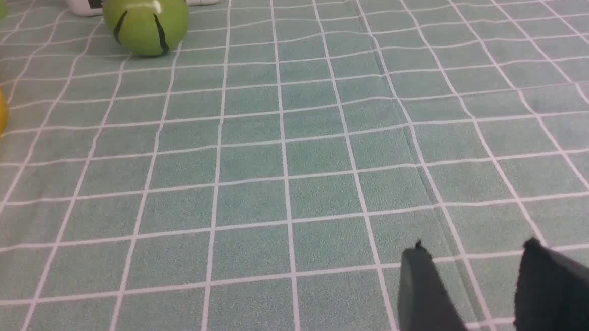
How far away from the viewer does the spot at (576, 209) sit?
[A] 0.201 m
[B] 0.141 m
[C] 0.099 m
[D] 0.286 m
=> D
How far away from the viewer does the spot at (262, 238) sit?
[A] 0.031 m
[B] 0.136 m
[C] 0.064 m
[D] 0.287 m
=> D
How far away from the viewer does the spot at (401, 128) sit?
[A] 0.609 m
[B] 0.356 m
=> B
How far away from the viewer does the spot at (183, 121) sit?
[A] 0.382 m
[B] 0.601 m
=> A
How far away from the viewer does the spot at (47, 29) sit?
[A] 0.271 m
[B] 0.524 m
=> B
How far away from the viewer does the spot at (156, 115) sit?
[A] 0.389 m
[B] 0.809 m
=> A
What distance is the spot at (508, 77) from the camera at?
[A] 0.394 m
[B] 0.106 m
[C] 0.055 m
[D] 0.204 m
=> A
